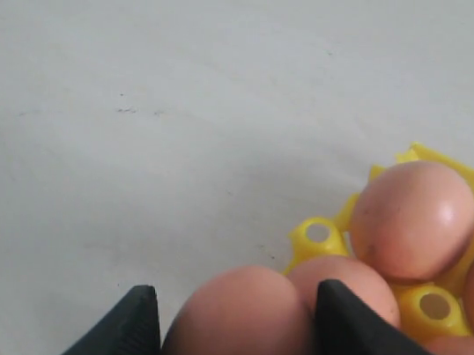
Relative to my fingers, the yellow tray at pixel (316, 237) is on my right.
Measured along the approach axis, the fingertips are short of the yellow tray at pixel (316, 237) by 6 centimetres.
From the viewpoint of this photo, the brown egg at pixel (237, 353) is 10 centimetres away.
